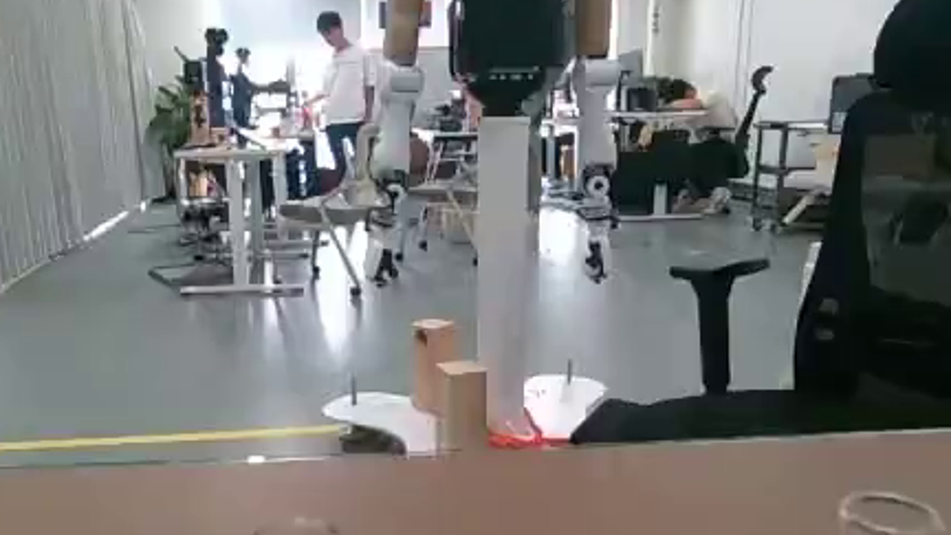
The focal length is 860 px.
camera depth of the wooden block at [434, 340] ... 2.22 metres
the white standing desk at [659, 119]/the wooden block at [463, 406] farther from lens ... the white standing desk
